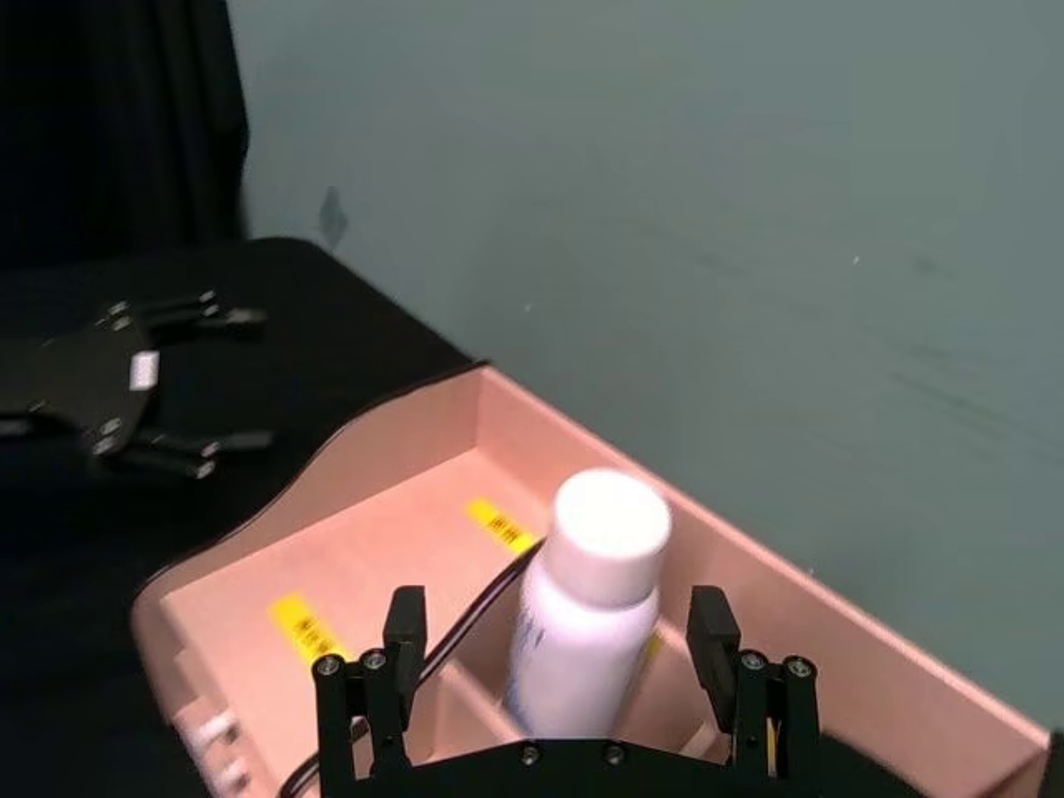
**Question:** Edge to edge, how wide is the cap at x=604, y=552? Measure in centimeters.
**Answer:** 3.1

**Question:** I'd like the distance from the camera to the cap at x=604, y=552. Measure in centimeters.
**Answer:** 17.8

